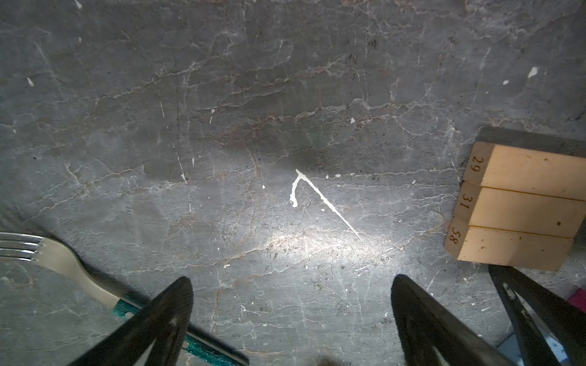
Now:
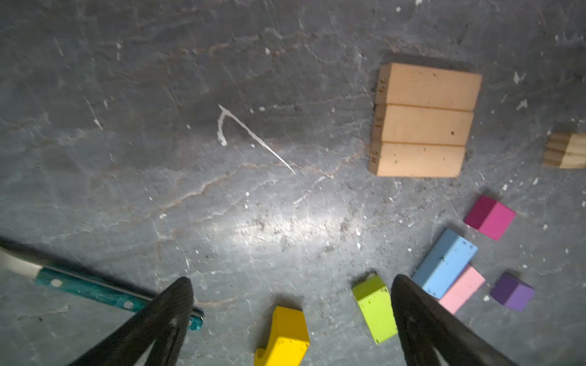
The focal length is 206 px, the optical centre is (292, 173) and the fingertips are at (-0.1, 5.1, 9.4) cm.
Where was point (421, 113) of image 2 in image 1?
[522, 199]
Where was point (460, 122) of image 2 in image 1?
[571, 212]
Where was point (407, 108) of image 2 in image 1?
[506, 192]
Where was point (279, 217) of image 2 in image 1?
[339, 281]
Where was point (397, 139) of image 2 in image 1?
[488, 224]
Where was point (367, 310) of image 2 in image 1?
out of view
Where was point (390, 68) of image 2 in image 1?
[492, 149]
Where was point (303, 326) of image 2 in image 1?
out of view
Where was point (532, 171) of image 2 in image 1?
out of view
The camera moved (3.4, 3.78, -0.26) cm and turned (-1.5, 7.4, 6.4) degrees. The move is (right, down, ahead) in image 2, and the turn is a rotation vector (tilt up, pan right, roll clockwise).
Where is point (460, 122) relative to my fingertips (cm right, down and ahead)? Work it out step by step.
In image 1: (571, 212)
Lens distortion: small, but non-square pixels can throw off triangulation
Depth by eye ~ 15.8 cm
Right of the camera ~ 12.9 cm
Down from the camera ~ -3.6 cm
From the fingertips = (right, down, depth) - fingertips = (12.9, -3.6, 15.8) - (-0.1, 5.1, 9.4) = (13.0, -8.7, 6.4) cm
Is that point where the fingertips would close? no
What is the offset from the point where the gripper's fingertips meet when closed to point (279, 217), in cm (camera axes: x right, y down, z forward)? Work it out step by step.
In image 1: (339, 281)
Lens distortion: small
Corrected for the turn = (339, 281) rotated by (1.5, -7.4, -6.4) degrees = (322, 268)
Disparity in y = 268 - 217 = 51 px
Pixels from centre = 268 - 173 = 95 px
Depth = (focal length * move down - pixels from centre * move ahead) / disparity = (206 * 3.78 - 95 * (-0.26)) / 51 = (778.68 - (-24.7)) / 51 = 803.38 / 51 = 15.8 cm
Right of the camera ~ -1.0 cm
Down from the camera ~ 3.2 cm
From the fingertips = (right, down, depth) - fingertips = (-1.0, 3.2, 15.8) - (-0.1, 5.1, 9.4) = (-0.9, -1.9, 6.4) cm
Is that point where the fingertips would close? no
